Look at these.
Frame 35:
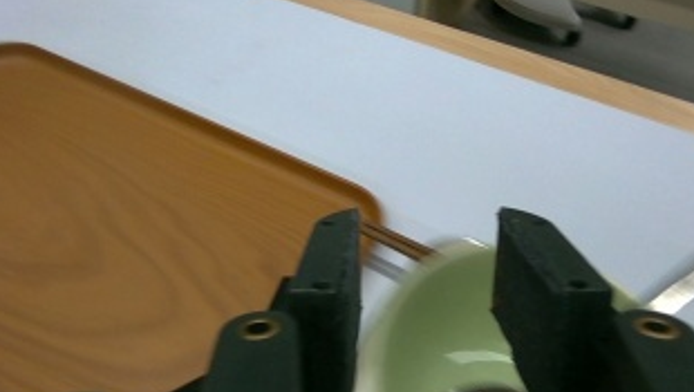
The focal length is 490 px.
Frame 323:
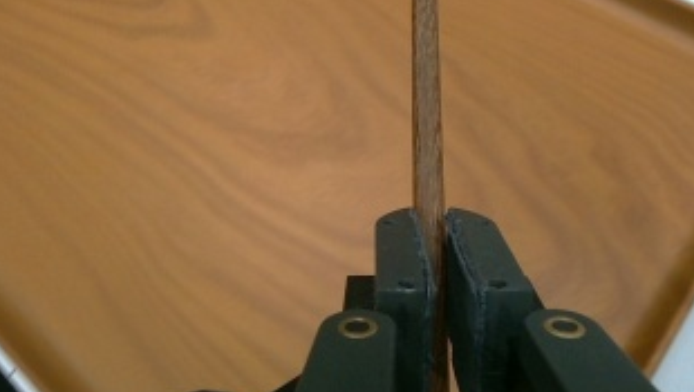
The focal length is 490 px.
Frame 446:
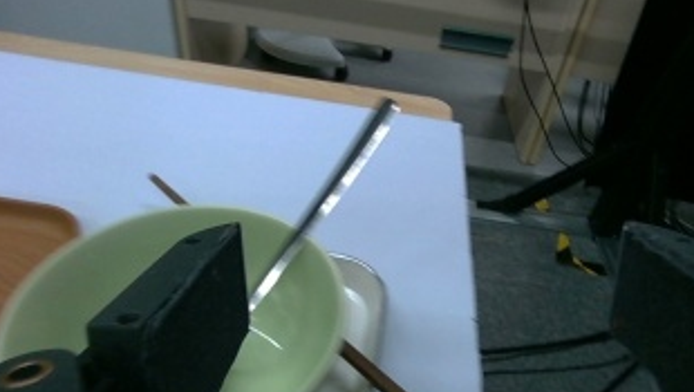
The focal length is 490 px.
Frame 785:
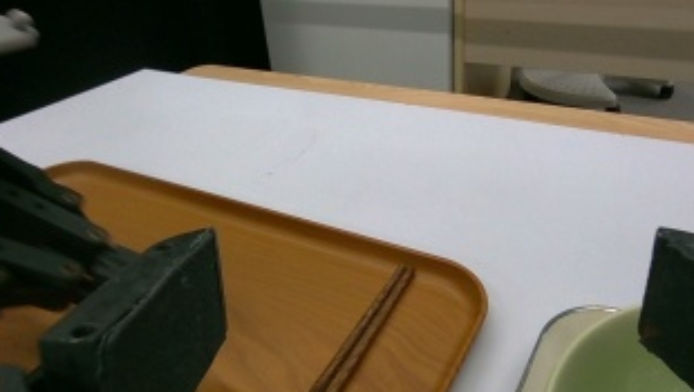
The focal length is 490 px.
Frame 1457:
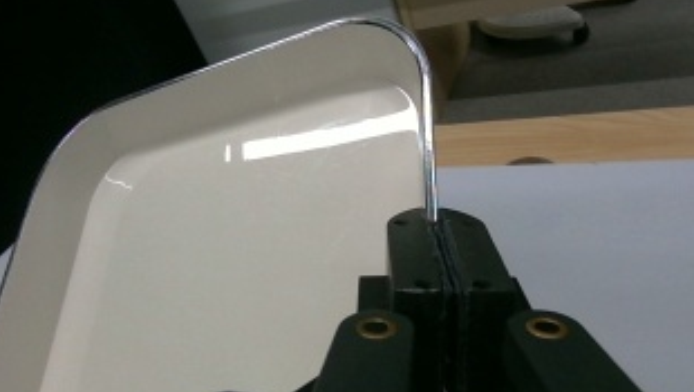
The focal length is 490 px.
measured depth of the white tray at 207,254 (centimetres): 20.7
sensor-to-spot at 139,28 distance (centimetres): 138.6
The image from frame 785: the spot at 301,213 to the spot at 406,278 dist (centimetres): 10.7
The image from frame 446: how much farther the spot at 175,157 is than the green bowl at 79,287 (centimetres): 17.8
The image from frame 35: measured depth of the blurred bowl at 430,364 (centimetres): 21.4
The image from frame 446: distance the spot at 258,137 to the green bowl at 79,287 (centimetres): 23.0
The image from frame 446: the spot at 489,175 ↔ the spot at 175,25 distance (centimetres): 105.7
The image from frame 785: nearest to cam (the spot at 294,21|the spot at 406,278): spot at 406,278
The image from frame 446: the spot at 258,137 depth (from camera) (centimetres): 41.7
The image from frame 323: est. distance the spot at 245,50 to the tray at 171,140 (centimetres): 5.3
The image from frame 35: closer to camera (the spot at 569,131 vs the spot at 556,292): spot at 556,292
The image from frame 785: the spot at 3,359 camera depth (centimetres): 25.1
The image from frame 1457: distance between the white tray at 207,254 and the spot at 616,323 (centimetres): 21.0
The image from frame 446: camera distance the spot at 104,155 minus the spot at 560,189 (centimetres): -90.9
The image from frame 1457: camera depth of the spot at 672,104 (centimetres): 126.4
